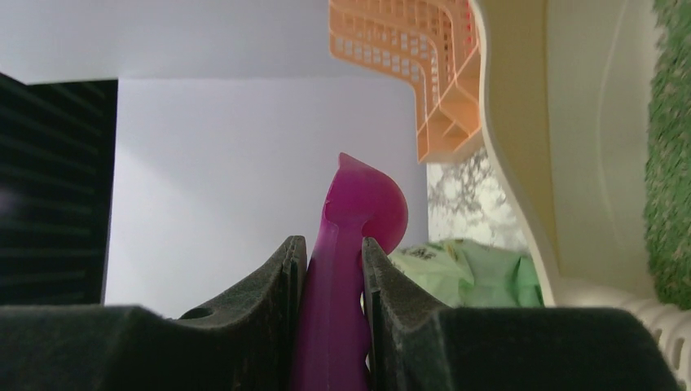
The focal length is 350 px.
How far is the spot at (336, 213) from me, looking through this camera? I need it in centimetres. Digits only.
17
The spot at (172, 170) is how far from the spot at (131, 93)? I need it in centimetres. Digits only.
28
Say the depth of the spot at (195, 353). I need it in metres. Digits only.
0.05
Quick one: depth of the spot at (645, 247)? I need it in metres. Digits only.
0.28
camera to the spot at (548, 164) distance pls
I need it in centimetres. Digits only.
29
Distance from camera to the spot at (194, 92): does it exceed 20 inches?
Yes.
